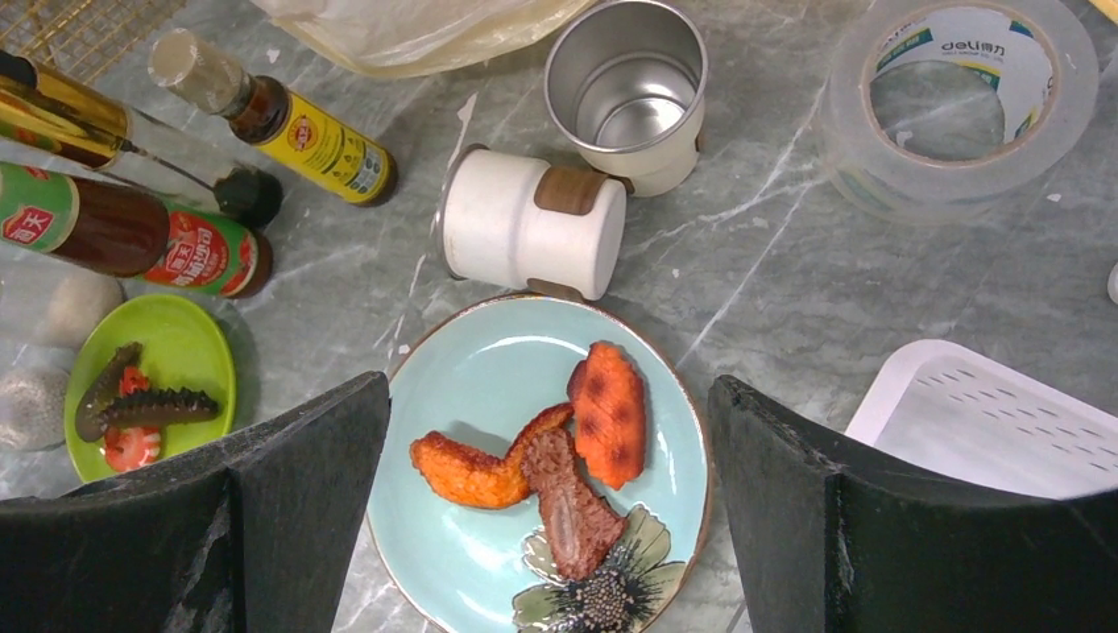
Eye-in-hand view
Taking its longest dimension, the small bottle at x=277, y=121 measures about 15.0 centimetres.
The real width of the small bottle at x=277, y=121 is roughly 3.3 centimetres.
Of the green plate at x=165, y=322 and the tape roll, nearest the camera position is the tape roll.
